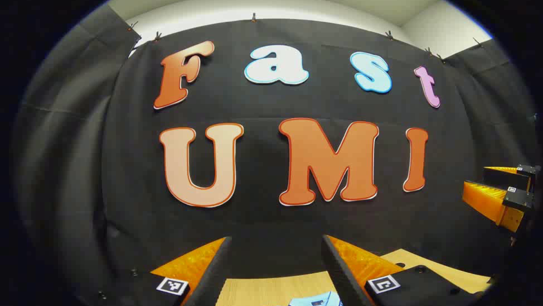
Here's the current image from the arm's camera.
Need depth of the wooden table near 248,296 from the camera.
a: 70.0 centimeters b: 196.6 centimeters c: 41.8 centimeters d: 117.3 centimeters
c
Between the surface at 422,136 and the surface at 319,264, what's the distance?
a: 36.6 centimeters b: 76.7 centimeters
b
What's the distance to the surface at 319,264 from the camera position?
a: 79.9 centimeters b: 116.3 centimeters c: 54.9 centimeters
c
